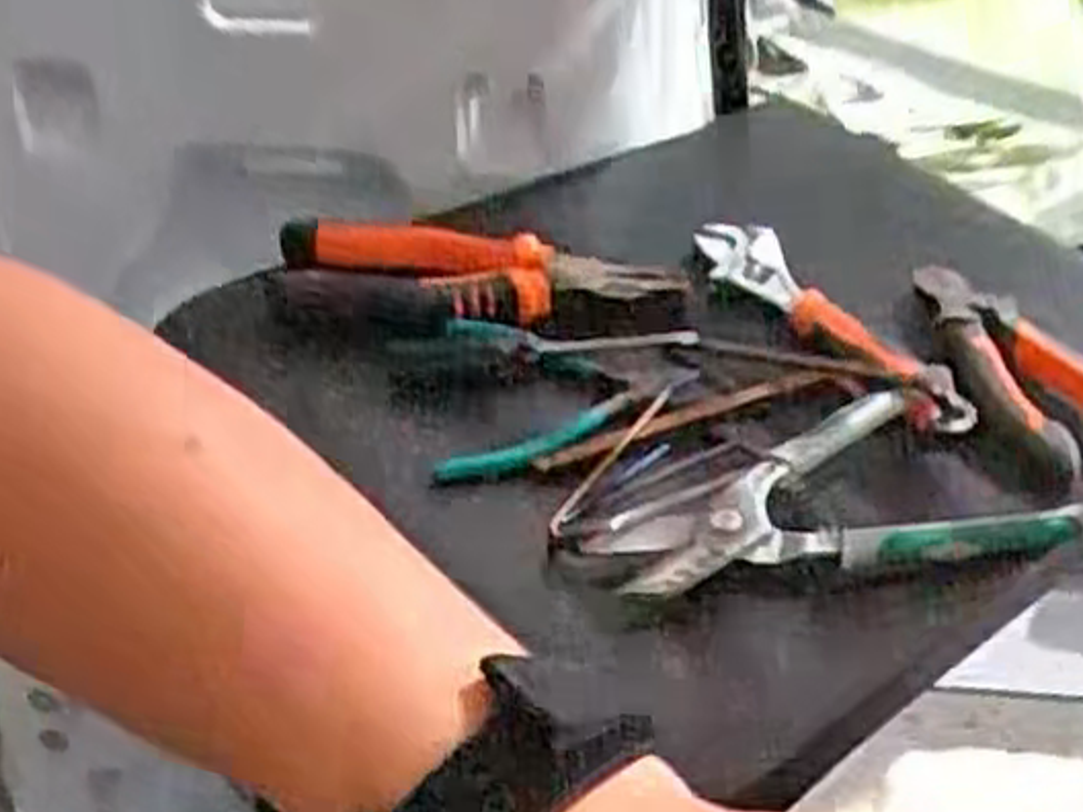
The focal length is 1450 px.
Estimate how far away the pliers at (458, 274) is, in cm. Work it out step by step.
Edge pixels: (285, 269), (687, 284)
Actual span across the line of sight ~ 19.0 cm
Span in pixels = sqrt((687 - 285)**2 + (284 - 269)**2) = 402 px
Depth = focal length * actual span / span in pixels = 1450 * 19.0 / 402 = 68.5 cm
